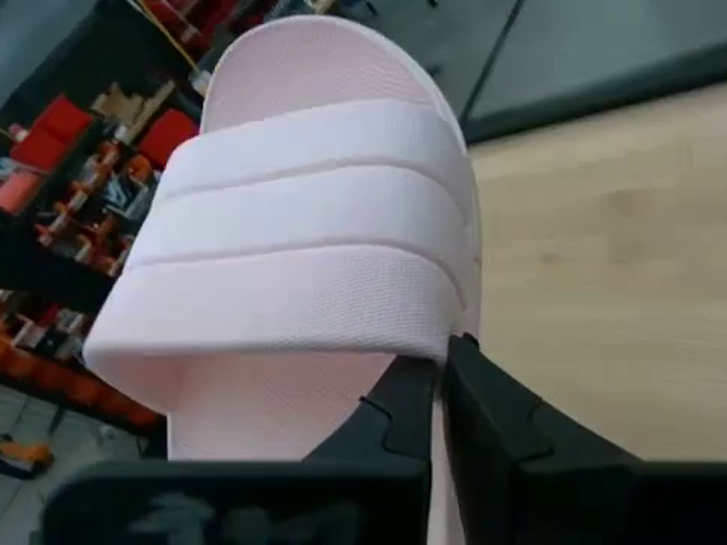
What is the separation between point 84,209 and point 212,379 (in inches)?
82.95

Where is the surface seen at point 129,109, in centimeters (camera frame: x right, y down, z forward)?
(-202.3, -141.0, 432.4)

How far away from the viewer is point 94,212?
1.99m

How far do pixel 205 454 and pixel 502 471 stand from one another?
12.5 centimetres

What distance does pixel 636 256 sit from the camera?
40.7cm

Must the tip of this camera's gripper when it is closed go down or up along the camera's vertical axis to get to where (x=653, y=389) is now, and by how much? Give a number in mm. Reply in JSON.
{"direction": "down", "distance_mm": 66}

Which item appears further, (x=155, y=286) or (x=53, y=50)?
(x=53, y=50)

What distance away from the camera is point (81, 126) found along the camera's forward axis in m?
1.94

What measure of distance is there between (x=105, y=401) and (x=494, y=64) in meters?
2.54

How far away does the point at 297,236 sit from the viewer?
0.12m

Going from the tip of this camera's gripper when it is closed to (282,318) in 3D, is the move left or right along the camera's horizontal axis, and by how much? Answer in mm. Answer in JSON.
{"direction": "left", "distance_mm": 33}

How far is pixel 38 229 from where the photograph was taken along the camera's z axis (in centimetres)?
188.6

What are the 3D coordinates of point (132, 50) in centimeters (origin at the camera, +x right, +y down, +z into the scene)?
(-206.1, -198.4, 445.8)

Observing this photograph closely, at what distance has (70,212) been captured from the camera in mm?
1933

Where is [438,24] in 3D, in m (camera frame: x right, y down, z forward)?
(0.520, -1.705, 3.344)

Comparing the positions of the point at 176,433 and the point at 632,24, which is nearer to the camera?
the point at 176,433

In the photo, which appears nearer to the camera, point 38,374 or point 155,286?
point 155,286

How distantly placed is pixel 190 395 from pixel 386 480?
141 mm

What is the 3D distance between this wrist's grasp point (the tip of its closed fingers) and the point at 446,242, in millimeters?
27

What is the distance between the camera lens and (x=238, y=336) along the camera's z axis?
10.9 centimetres

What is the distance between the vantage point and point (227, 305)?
0.378 ft

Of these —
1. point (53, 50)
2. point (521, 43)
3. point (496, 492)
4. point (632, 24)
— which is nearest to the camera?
point (496, 492)

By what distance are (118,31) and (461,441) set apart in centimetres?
530.7

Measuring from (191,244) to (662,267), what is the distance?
1.264ft

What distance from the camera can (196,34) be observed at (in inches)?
176.25

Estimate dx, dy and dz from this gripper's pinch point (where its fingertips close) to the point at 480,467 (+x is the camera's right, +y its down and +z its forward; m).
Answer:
(0.001, 0.009, -0.038)

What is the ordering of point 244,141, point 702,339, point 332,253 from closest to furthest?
point 332,253
point 244,141
point 702,339
